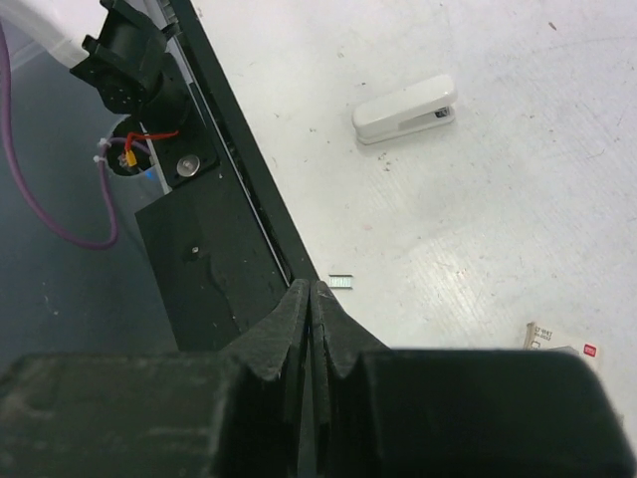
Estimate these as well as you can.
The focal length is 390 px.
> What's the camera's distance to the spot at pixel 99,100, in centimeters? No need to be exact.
55
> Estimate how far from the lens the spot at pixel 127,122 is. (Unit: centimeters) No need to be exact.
52
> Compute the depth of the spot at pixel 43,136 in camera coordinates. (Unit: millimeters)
555
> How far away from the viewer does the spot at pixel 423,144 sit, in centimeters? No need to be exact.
41
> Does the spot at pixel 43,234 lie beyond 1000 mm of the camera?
No.
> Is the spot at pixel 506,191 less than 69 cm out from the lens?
Yes.
